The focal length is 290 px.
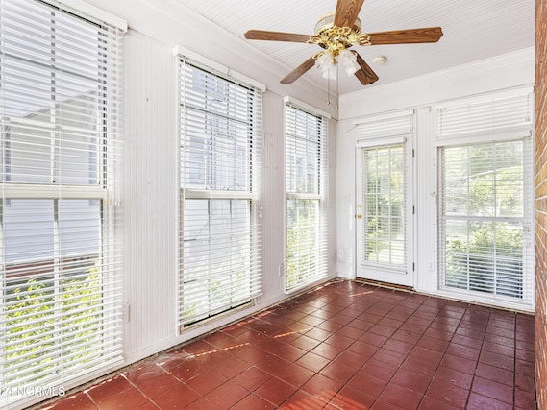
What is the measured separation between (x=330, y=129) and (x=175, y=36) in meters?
2.67

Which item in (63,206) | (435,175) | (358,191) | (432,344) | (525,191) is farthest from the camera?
(358,191)

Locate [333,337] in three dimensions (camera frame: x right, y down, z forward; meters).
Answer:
(0.56, 1.24, 2.72)

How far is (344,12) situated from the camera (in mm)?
1755

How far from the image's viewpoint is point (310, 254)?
13.6ft

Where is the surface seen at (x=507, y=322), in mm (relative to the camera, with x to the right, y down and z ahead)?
(2449, 1228, 2976)

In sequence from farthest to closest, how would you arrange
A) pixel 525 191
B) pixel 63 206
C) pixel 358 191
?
pixel 358 191 > pixel 525 191 > pixel 63 206

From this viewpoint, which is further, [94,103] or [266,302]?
[266,302]

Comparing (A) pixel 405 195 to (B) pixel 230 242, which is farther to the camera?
(A) pixel 405 195

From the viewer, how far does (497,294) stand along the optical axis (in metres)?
3.41

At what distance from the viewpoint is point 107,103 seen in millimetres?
2180

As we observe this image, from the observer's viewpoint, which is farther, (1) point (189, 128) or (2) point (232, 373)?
(1) point (189, 128)

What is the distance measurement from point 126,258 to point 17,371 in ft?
2.74

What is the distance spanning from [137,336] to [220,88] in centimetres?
231

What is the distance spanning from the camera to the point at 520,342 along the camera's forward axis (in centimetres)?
255

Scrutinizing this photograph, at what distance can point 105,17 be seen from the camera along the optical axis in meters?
2.11

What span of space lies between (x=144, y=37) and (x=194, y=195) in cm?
132

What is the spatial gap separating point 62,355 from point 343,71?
13.0 feet

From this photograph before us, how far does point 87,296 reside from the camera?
2063 mm

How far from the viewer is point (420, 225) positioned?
3.94 meters

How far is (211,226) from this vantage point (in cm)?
287

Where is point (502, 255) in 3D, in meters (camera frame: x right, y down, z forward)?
(2.72, 0.61, 3.38)

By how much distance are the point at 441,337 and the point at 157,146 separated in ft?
10.0
